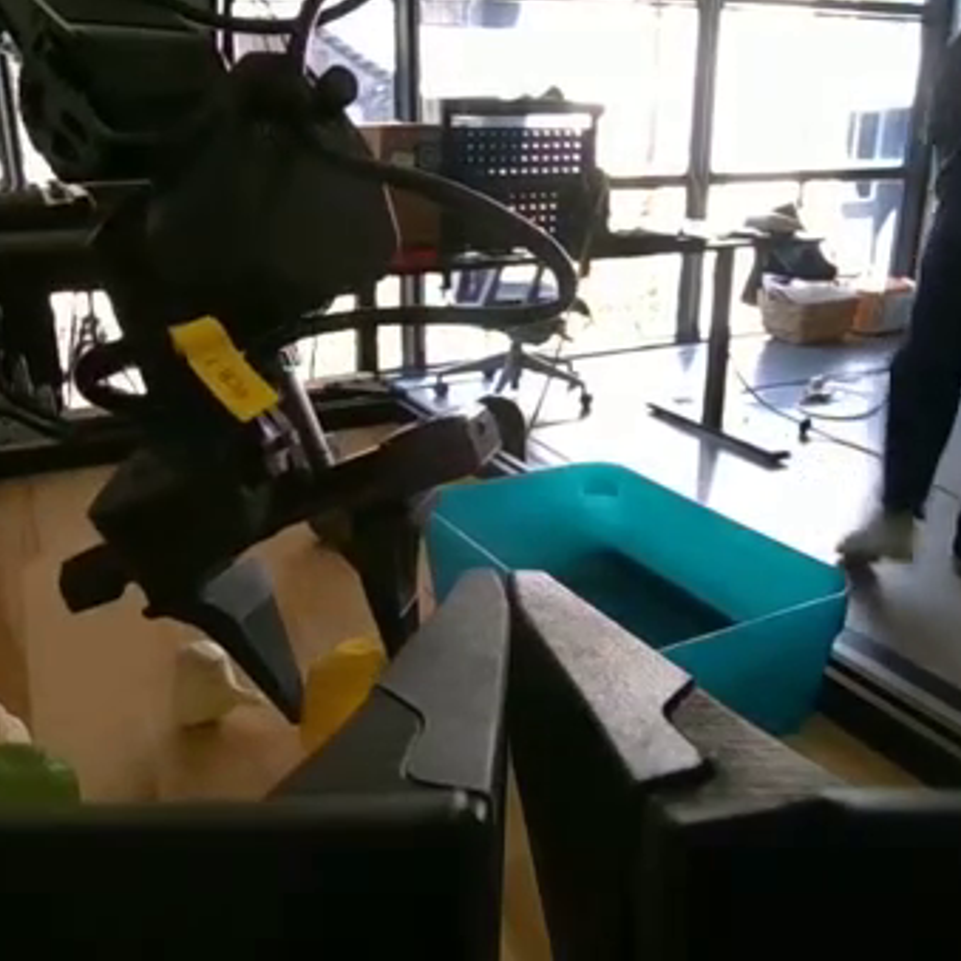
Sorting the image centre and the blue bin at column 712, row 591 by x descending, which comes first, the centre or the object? the object
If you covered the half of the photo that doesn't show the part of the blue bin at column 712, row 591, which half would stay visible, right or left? right
